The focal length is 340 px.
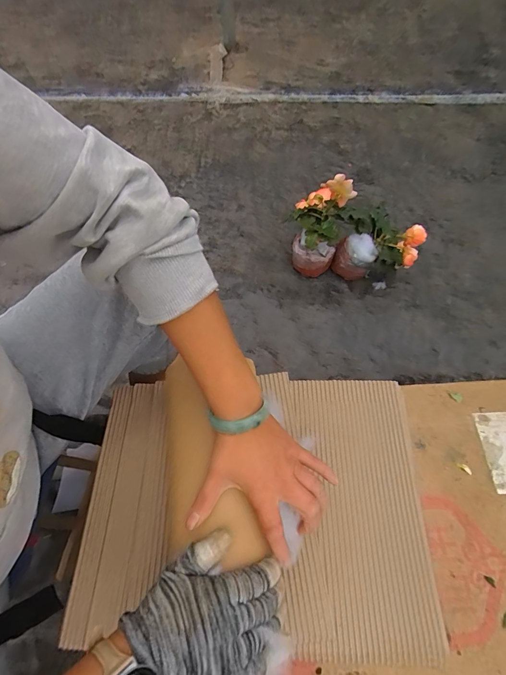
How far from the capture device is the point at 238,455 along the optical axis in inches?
12.14

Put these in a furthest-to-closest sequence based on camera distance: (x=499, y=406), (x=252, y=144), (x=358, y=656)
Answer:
(x=252, y=144) > (x=499, y=406) > (x=358, y=656)

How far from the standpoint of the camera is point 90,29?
1.39 metres

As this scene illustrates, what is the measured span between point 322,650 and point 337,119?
139.6 centimetres

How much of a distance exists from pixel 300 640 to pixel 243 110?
1.40m

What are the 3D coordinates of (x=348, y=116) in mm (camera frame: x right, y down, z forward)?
(339, -782, 1203)

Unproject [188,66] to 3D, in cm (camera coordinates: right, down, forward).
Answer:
(-23.8, -100.8, 126.2)

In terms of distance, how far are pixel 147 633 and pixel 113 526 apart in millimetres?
177

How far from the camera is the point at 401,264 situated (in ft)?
2.61

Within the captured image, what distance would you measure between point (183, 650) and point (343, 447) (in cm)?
26.8

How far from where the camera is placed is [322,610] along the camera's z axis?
35.2 centimetres

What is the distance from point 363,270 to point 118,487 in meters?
0.70

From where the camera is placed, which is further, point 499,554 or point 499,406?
point 499,406

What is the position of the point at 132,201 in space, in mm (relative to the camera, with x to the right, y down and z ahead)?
(-79, -89, 223)

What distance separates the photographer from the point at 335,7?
155.8 centimetres

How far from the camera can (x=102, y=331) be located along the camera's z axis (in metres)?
0.37

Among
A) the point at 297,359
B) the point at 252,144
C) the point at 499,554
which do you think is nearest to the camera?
the point at 499,554

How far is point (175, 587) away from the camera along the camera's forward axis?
278mm

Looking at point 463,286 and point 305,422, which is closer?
point 305,422

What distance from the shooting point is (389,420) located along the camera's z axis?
1.475 ft

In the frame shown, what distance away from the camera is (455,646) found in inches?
14.00

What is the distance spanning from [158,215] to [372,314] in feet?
2.27
